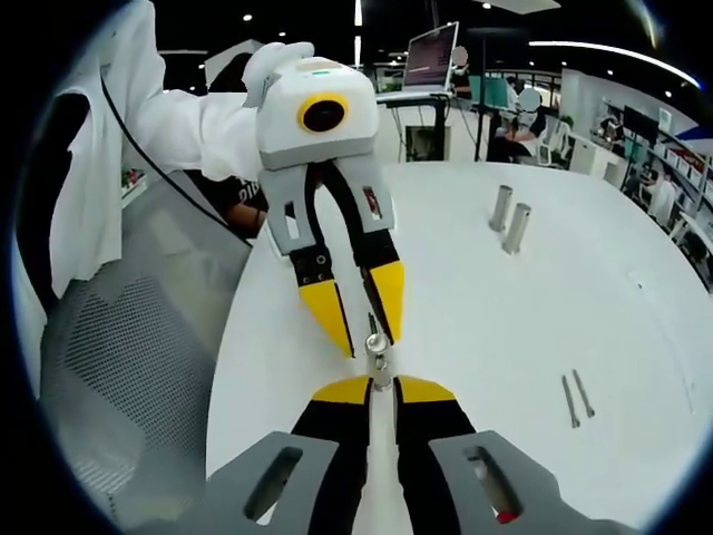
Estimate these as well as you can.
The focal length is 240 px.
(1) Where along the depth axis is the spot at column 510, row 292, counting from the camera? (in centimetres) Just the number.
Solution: 22.0
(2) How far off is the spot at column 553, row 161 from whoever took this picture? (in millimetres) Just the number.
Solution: 2148
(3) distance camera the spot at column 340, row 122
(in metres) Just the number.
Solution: 0.111
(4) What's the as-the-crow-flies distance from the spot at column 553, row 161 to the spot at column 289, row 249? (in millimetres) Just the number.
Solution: 3482
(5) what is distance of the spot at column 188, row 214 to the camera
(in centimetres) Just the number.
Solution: 23.3
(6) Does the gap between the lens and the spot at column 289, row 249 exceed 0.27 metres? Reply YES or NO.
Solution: NO
